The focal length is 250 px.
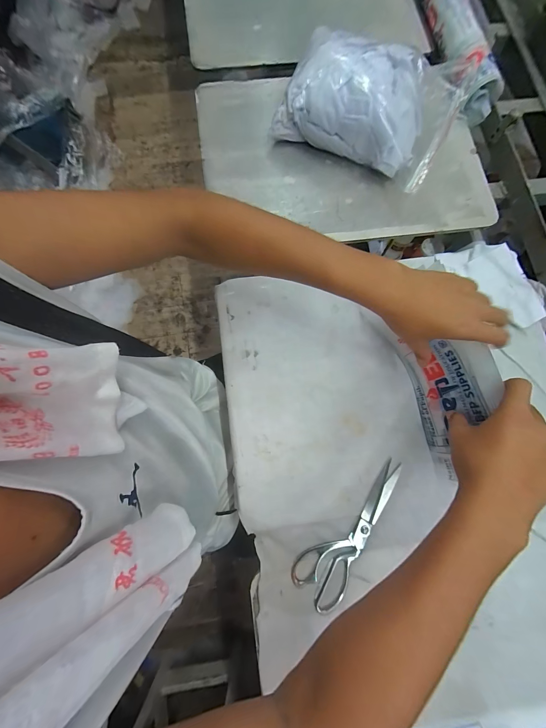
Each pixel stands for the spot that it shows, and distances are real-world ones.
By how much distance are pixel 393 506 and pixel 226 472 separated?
28.1cm

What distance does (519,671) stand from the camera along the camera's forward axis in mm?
343

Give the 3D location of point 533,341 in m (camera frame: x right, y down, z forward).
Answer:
(0.442, -0.038, 0.432)

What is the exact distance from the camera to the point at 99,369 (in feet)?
0.629

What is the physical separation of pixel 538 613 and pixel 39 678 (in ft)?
1.891

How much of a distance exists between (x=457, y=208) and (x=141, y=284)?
132.1 cm

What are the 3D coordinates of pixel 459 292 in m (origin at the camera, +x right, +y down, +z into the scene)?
(0.202, -0.078, 0.276)

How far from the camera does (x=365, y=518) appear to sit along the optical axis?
375 mm

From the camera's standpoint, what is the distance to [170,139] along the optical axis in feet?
4.656

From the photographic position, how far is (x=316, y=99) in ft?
1.401

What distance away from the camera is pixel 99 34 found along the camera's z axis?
1.513 metres

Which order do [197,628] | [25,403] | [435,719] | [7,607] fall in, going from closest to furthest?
[7,607], [25,403], [435,719], [197,628]

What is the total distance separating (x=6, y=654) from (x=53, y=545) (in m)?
0.049

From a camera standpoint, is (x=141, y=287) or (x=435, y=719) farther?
(x=141, y=287)

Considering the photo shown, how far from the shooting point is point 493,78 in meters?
0.479

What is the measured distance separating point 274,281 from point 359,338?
178 millimetres

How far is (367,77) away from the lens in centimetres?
39.6

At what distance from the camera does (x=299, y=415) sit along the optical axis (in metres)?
0.403

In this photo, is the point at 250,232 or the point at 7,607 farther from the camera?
the point at 250,232

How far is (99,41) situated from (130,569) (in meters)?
2.617

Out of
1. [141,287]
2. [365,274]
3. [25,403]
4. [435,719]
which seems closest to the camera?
[25,403]

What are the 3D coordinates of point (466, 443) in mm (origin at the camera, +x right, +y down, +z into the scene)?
(205, 84, 269)

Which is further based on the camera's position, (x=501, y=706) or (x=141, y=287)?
(x=141, y=287)
